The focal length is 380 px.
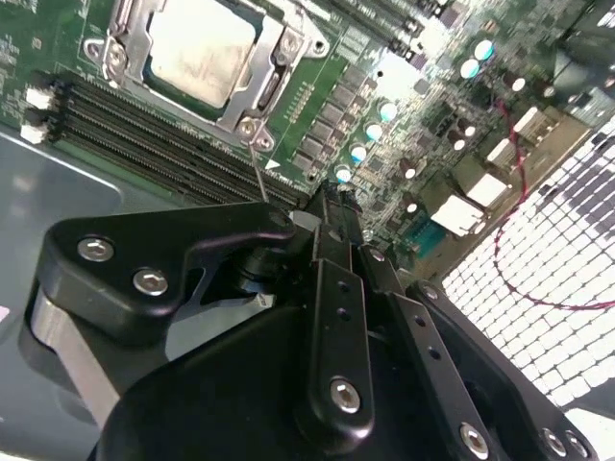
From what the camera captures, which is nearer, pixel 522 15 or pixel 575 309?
pixel 575 309

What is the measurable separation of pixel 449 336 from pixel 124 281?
0.082m

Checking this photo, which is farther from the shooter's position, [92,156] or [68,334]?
[92,156]

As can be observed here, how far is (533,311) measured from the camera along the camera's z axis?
15.1 centimetres

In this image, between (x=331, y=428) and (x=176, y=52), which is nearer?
(x=331, y=428)

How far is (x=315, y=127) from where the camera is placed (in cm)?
19.5

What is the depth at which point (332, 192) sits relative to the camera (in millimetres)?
157

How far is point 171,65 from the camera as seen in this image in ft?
0.587

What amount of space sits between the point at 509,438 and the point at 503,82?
16.4 centimetres

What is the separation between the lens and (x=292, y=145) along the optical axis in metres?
0.207

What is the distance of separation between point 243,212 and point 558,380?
0.122m

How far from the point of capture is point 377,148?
207 millimetres

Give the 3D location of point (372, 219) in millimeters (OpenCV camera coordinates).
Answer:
(41, -6, 232)

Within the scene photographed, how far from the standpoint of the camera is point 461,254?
20.3cm

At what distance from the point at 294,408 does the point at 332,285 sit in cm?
3.3

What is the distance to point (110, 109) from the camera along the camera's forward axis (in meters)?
0.197

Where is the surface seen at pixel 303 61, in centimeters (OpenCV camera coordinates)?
(-0.1, -8.0, 18.3)

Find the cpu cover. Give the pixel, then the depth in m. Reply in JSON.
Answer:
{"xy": [130, 39], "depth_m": 0.174}
